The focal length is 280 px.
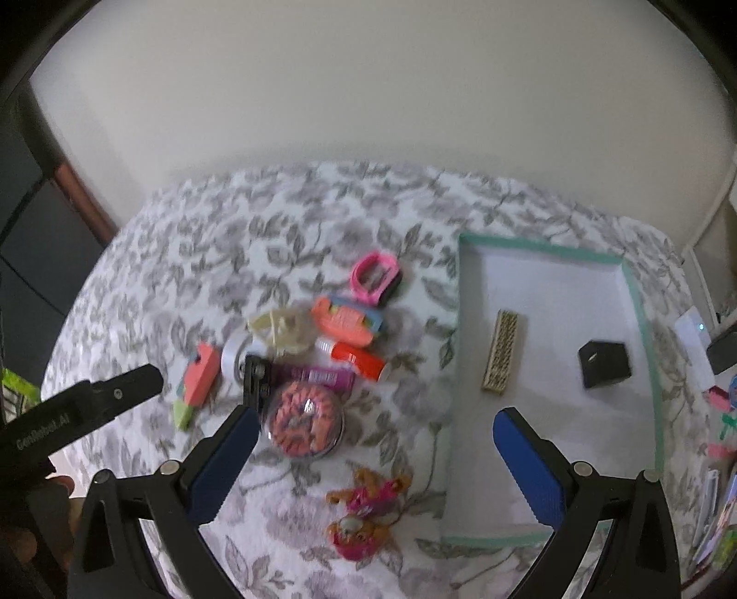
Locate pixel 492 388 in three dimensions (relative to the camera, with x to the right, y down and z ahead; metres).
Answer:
(0.101, 0.053, 0.221)

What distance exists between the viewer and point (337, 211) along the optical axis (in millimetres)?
378

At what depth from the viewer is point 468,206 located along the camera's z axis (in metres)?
0.351

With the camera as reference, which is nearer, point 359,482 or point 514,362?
point 359,482

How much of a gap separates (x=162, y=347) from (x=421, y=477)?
0.356m

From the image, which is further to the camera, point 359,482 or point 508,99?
point 508,99

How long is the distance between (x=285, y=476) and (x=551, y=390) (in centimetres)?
25.9

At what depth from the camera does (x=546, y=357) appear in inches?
9.46

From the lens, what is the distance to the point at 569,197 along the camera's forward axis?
347mm

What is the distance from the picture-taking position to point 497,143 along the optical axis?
0.346 m

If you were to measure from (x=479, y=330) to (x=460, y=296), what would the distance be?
0.043m

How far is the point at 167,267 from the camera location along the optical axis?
38.9cm

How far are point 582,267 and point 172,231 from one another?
69.3 cm

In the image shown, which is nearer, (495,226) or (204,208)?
(495,226)

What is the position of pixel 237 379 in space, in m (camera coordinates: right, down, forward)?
(-0.128, 0.051, 0.243)

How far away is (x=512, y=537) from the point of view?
0.544ft

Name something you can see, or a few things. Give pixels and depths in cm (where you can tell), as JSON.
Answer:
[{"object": "cream wall", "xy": [369, 92], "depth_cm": 33.5}, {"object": "pink watch-like ring", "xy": [374, 275]}, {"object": "gold comb-like bar", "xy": [502, 351], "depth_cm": 23.5}, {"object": "floral bedspread", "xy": [295, 240], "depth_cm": 35.9}, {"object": "orange toy case", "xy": [347, 320], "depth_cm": 26.7}, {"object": "red glue stick", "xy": [357, 358], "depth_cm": 24.5}]

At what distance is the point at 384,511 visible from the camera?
18.8 cm
